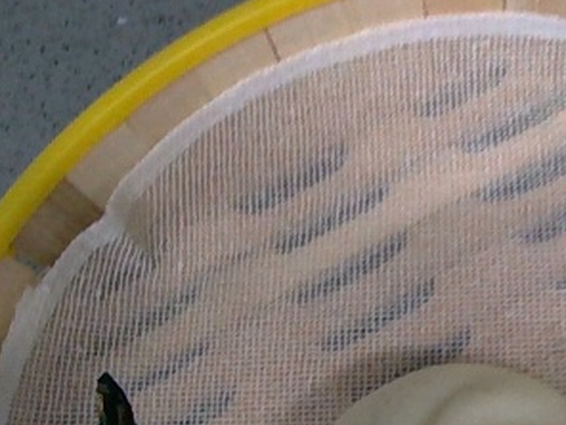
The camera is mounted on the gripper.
> Work out which of the spot at [62, 92] and the spot at [358, 257] is closer to the camera.
the spot at [358, 257]
> Does the spot at [555, 171] lie beyond 40 cm of the camera? Yes or no?
no
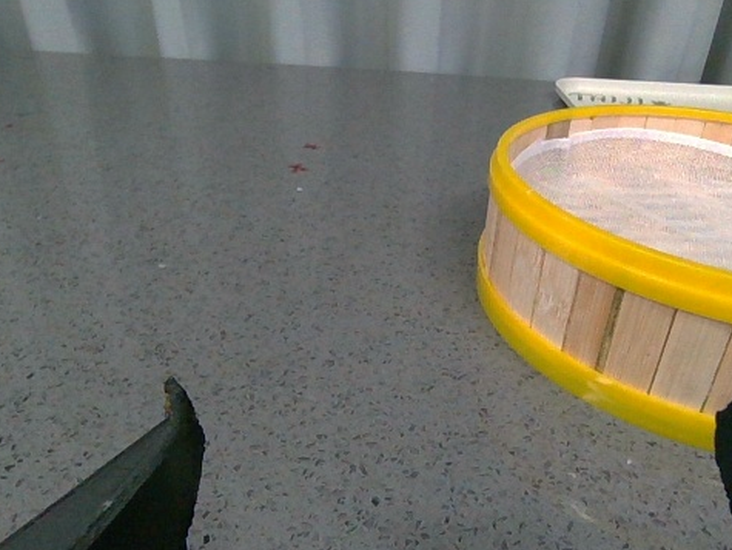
> Work out which of the spot at [375, 234] and the spot at [652, 11] is closer to the camera.
the spot at [375, 234]
> Does the spot at [557, 362] lie beyond 10 cm of the camera? Yes or no?
yes
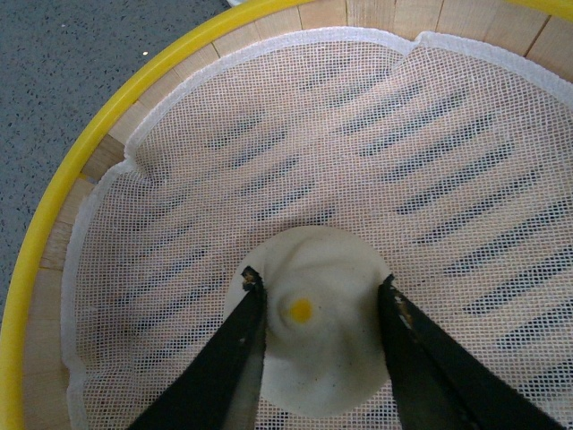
> Work out which of the spot at [571, 339] and the spot at [248, 39] is closer to the camera.
the spot at [571, 339]
> Does the spot at [16, 180] lie beyond 10 cm of the camera? Yes or no?
yes
